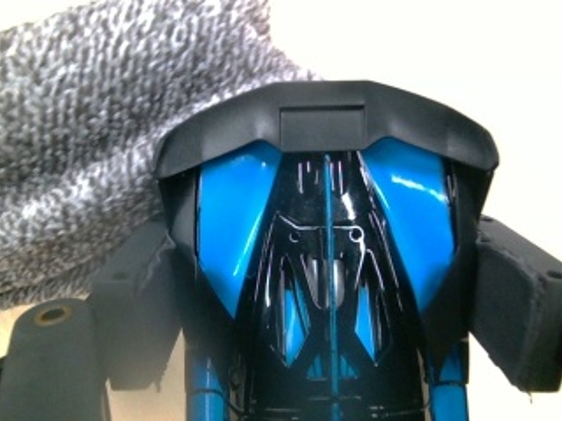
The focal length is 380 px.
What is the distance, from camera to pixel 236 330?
0.244ft

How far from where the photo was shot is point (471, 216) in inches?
2.92

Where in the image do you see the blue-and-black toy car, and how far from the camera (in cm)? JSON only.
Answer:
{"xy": [324, 255], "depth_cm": 7.3}

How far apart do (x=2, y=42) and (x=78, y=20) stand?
0.057ft

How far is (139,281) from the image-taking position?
0.063 m

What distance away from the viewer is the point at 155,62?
0.081 m

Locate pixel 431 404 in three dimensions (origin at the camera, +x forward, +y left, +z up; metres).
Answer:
(0.073, -0.029, -0.038)

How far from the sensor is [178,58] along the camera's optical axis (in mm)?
82

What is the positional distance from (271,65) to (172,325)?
0.207ft

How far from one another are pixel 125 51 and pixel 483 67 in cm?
24.1

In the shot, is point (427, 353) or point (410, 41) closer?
point (427, 353)

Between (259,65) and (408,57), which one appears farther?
(408,57)

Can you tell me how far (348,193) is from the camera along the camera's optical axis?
0.240 feet

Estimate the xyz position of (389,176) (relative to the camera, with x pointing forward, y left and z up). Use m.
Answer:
(0.072, -0.021, 0.006)

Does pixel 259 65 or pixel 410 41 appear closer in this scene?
pixel 259 65

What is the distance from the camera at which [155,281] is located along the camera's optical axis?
6.8 cm

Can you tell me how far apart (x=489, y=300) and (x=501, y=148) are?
175 mm

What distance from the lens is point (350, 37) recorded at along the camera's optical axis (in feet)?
0.856
